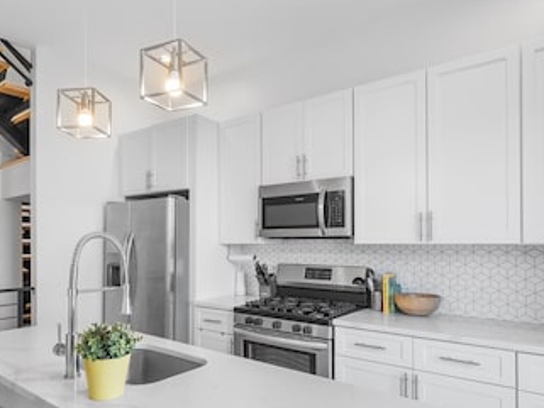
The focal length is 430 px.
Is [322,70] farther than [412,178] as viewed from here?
Yes

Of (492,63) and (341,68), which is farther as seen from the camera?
(341,68)

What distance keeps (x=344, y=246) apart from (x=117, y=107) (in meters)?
2.42

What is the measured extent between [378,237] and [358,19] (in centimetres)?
162

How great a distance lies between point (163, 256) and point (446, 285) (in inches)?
80.8

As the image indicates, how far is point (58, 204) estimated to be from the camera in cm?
336

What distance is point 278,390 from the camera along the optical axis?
1.36 metres

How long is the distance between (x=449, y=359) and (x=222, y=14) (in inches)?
104

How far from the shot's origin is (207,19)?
318 cm

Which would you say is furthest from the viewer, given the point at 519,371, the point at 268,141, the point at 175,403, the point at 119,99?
the point at 119,99

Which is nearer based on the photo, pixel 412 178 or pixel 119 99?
pixel 412 178

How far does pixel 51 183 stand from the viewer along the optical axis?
3.32 metres

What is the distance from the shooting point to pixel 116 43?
3420 millimetres

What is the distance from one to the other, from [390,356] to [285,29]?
2449mm

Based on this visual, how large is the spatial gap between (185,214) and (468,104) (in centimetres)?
209

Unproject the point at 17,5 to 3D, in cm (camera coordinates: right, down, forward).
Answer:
(-172, -133, 283)

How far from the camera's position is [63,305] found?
3.32m

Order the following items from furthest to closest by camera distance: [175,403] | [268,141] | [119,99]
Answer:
[119,99] → [268,141] → [175,403]

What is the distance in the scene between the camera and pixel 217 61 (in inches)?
153

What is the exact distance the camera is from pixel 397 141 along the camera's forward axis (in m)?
2.79

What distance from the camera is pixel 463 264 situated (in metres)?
2.80

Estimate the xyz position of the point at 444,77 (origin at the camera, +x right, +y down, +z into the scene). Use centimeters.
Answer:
(98, -72, 264)

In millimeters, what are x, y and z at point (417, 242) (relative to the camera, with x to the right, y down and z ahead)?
(855, 245, 2658)
